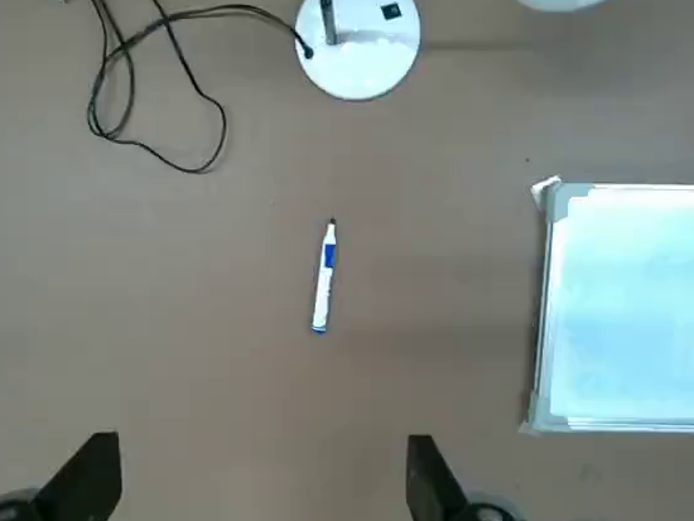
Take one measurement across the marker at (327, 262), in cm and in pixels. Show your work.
True size: about 13.7 cm
Edges: (318, 332), (333, 218)
Size in pixels = sqrt((333 - 318)^2 + (332 - 218)^2) = 115 px
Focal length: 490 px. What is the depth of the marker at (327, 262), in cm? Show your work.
Distance = focal length * true size / size in pixels = 490 * 13.7 / 115 = 58.4 cm
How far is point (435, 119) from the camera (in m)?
0.565
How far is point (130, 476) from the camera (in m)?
0.628
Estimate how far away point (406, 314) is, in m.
0.593
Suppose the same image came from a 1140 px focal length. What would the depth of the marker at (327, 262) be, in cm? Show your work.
Distance = focal length * true size / size in pixels = 1140 * 13.7 / 115 = 135.8 cm
